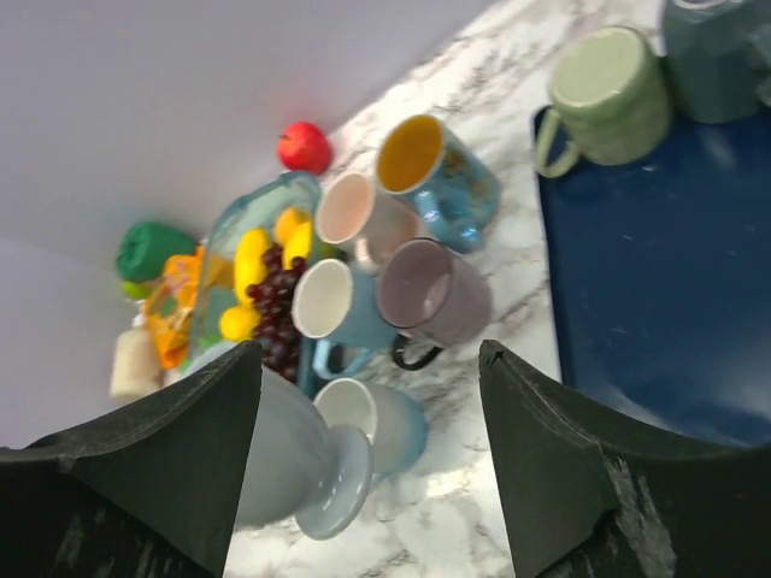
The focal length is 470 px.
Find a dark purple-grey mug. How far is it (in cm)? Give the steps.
Pixel: (431, 295)
Opposite edges: (386, 265), (482, 329)
Span in the image = √((482 − 386)² + (329 − 265)²) = 115 px
Real span ≈ 11.5 cm
Distance from the camera = focal length × real span / span in the image = 470 × 11.5 / 115 = 47.0 cm
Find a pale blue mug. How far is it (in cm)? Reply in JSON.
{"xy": [453, 175], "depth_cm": 44.2}
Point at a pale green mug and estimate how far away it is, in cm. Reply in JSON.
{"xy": [608, 95], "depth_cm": 36.6}
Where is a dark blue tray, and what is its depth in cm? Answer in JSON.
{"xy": [659, 240], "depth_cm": 39.6}
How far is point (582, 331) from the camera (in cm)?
41.4
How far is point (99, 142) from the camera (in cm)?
69.6
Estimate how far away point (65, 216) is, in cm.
81.4
